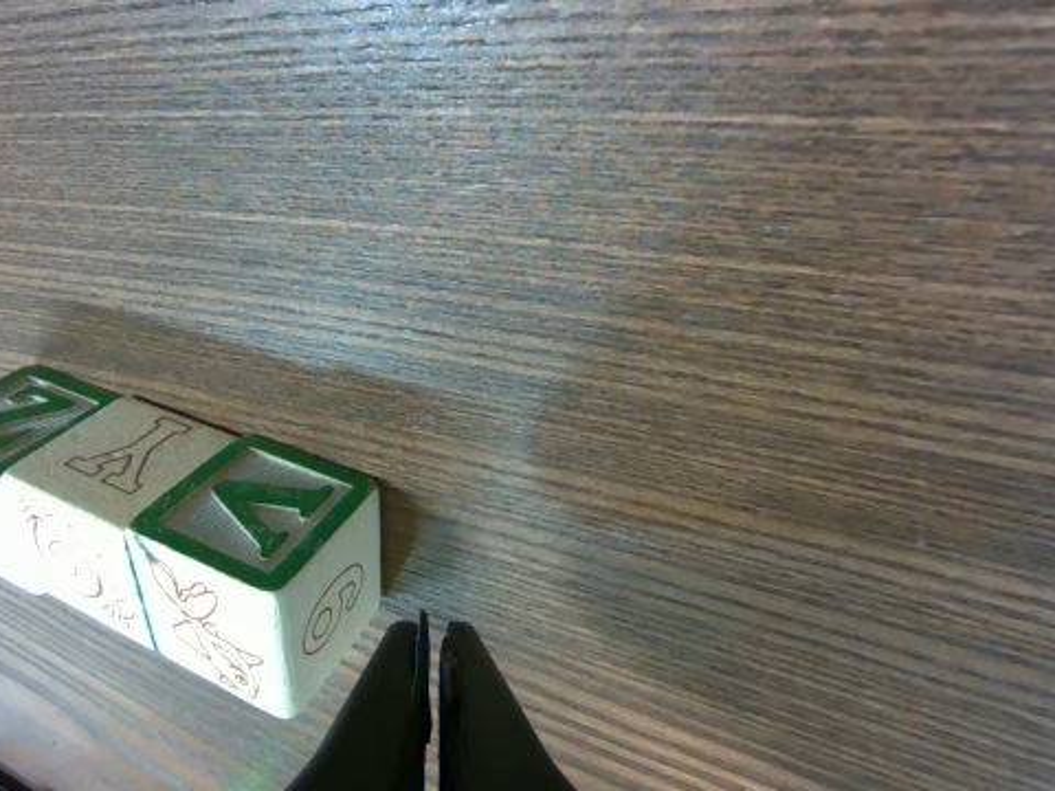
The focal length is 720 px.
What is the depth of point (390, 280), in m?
0.100
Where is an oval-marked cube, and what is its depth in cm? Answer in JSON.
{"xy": [256, 541], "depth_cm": 10.6}
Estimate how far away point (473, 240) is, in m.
0.091
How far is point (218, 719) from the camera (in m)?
0.199
